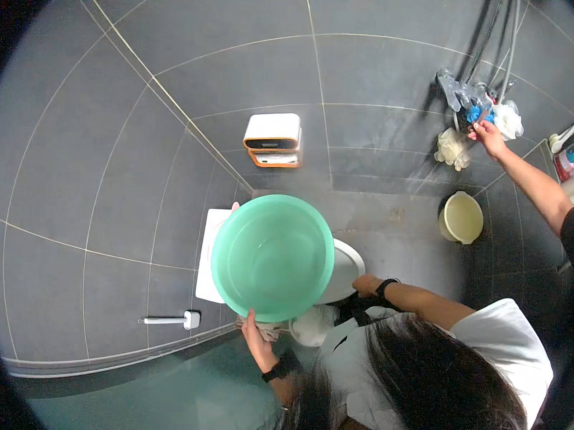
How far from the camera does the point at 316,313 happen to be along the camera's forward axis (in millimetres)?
1112

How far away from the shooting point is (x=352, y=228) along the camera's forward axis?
58.57 inches

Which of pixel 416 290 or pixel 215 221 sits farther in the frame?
pixel 215 221

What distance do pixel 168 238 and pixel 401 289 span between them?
0.854m

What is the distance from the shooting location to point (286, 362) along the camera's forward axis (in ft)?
1.413

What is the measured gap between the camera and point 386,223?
1441mm

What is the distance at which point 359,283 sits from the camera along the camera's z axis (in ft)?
1.981

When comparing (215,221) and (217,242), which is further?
(215,221)

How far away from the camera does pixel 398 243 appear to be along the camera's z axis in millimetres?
1385

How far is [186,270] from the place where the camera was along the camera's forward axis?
933 millimetres

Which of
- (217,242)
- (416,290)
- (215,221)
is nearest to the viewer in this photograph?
(416,290)

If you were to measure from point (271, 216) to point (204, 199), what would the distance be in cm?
59.7

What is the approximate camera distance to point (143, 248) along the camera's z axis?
70.3 cm

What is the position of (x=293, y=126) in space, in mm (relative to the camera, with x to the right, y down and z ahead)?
(23, -350, 822)

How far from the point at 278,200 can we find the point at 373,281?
1.133 feet

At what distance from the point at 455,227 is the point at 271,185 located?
129.7cm

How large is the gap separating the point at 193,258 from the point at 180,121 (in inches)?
25.40

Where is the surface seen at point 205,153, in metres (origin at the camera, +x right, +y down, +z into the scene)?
(-0.422, -0.313, 1.043)

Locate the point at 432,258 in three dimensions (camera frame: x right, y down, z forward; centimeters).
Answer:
(99.7, 30.3, 126.4)

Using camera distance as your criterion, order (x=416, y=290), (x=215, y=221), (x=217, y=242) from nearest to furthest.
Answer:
(x=416, y=290) → (x=217, y=242) → (x=215, y=221)

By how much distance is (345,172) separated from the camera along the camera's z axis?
4.133 ft

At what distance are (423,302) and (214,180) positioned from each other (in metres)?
1.122
